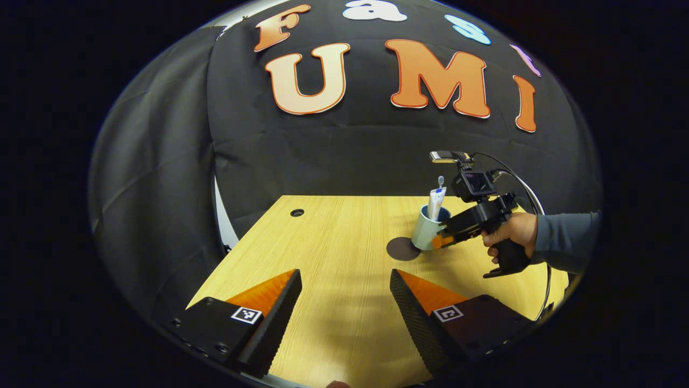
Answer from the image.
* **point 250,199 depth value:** 77 cm
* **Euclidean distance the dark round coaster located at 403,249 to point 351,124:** 50 cm
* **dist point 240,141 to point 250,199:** 32 cm
